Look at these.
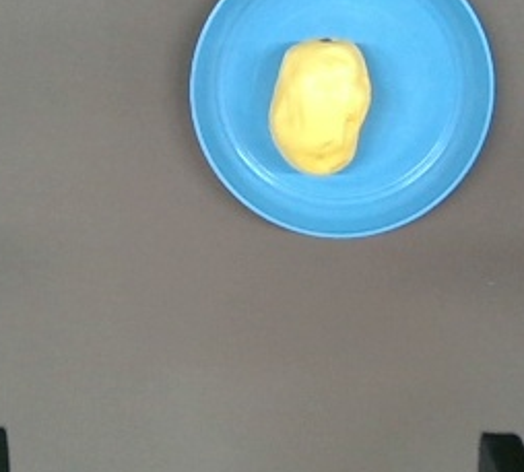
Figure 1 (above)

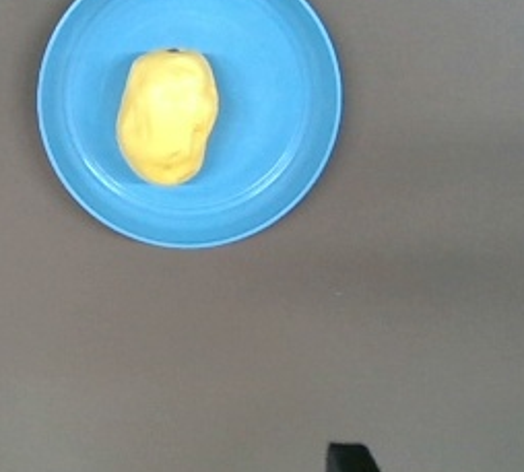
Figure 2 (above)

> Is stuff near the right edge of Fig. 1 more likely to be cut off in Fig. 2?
no
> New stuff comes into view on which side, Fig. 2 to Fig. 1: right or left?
left
